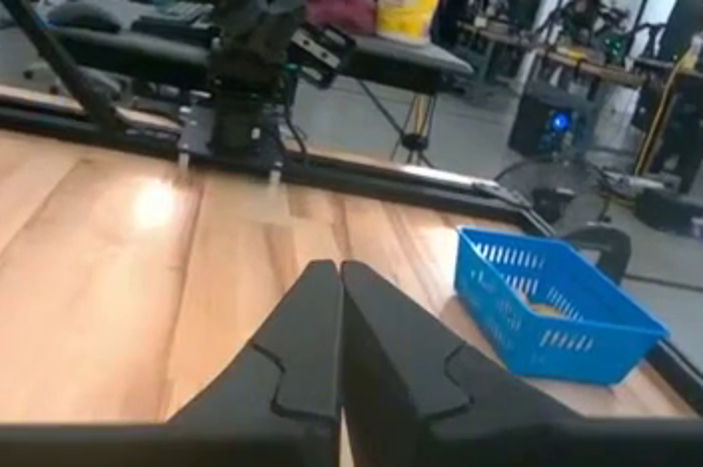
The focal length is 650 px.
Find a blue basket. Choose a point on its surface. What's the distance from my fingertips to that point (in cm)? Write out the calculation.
Where the fingertips would meet: at (341, 289), depth ≈ 10.9 cm
Blue basket: at (584, 346), depth ≈ 45.9 cm
Forward = object depth − fingertip depth = 45.9 − 10.9 = 35.0 cm
Right of the fingertips ≈ 20.7 cm
Down from the fingertips ≈ 10.1 cm
Straight-line distance = √(forward² + right² + down²) = √(35.0² + 20.7² + 10.1²) = 41.9 cm
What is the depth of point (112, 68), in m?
1.091
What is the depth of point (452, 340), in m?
0.076
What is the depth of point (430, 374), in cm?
6.8
